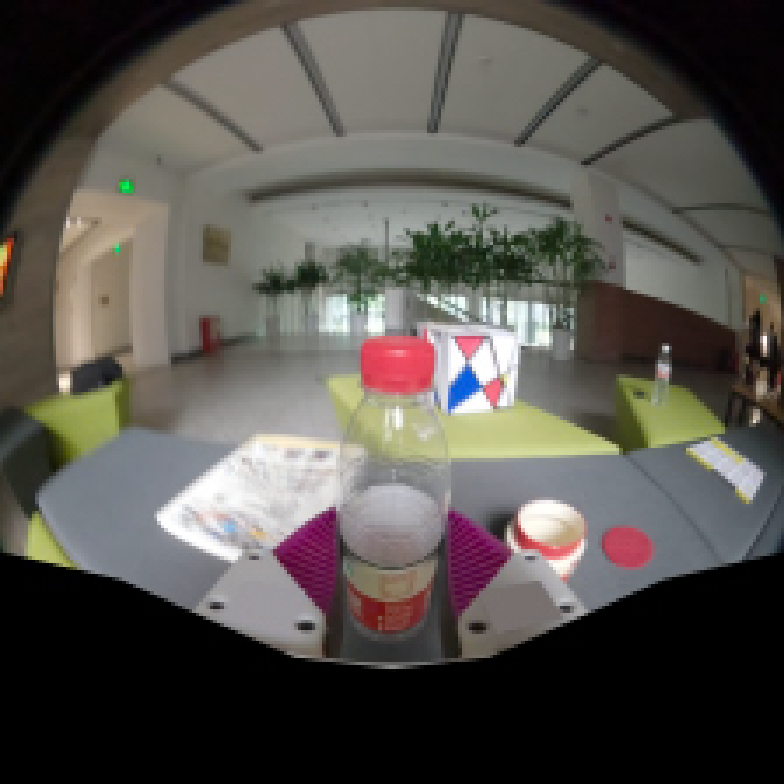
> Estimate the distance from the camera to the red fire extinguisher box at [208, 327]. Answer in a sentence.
In this image, the depth of the red fire extinguisher box at [208, 327] is roughly 413 centimeters.
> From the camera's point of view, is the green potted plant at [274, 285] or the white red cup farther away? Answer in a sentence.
In terms of distance to the camera, between the white red cup and the green potted plant at [274, 285] the larger belongs to the green potted plant.
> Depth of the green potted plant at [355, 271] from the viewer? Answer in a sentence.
The camera is separated from the green potted plant at [355, 271] by 550 centimeters.
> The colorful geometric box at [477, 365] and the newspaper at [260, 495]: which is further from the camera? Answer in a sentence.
Of the colorful geometric box at [477, 365] and the newspaper at [260, 495], the camera is farther from the colorful geometric box.
